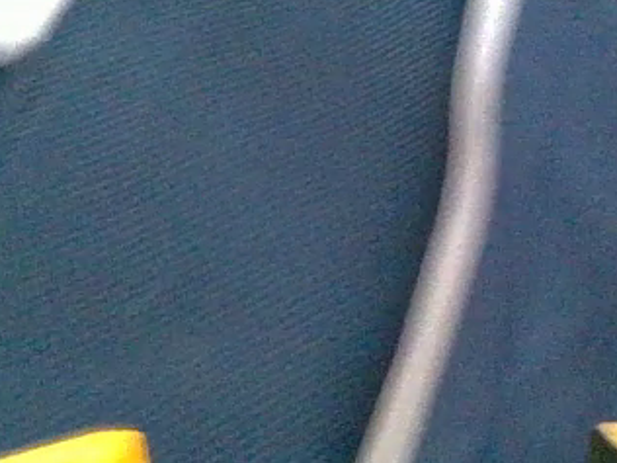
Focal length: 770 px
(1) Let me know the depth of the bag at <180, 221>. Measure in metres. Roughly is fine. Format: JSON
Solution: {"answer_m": 0.18}
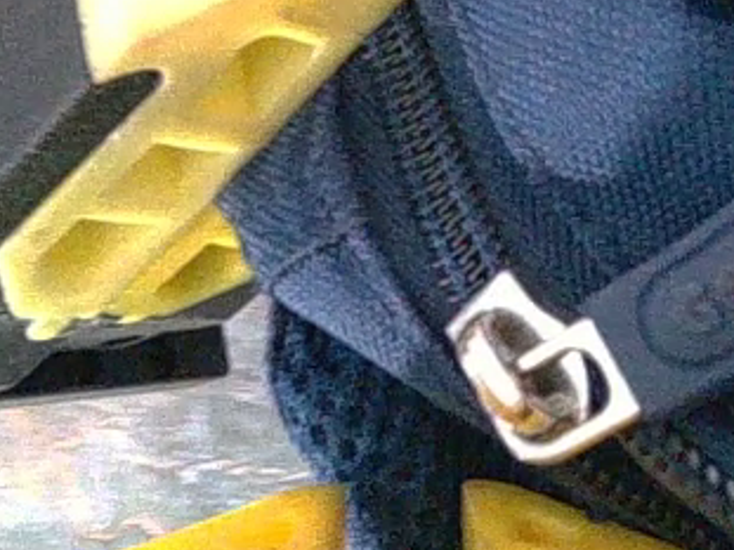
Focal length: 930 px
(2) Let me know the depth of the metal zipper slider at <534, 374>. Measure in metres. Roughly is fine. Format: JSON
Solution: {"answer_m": 0.07}
